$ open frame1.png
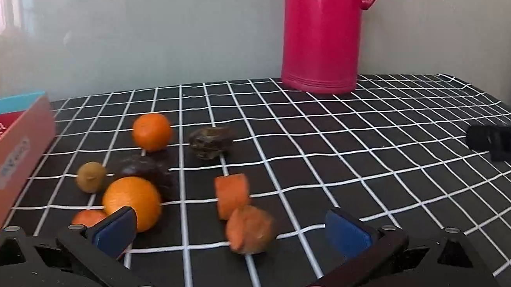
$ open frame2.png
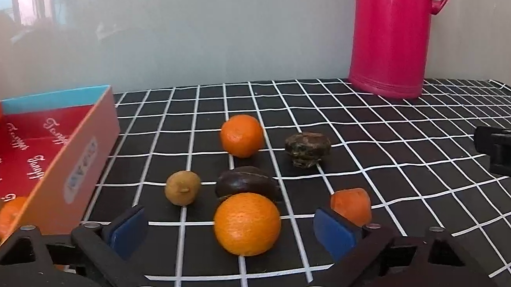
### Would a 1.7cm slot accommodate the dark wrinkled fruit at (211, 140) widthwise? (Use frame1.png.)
No.

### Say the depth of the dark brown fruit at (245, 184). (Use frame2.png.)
18.6cm from the camera.

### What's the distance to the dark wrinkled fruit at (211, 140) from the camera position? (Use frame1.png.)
Estimated at 26.3cm.

